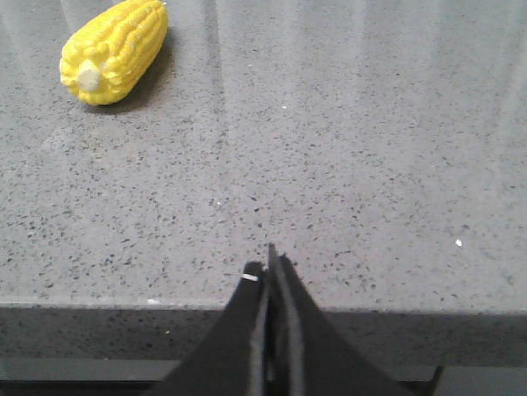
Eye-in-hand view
**What advance is still needed to bring the fingertips level with the corn @ <116, 49> (millimeters)? Number only.**
190

**how much do we translate the arm in the plane perpendicular to the gripper's axis to target the corn @ <116, 49>
Give it in millimeters. Number only. Positive means right and down.**
[-98, -48]

